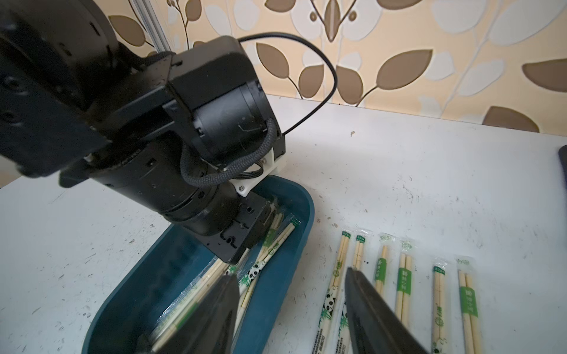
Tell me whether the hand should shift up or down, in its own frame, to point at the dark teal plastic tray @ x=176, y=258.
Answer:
Down.
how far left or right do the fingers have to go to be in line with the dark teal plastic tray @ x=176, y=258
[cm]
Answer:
Left by 15.2 cm.
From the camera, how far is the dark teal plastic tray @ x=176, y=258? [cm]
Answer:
~26.6 cm.
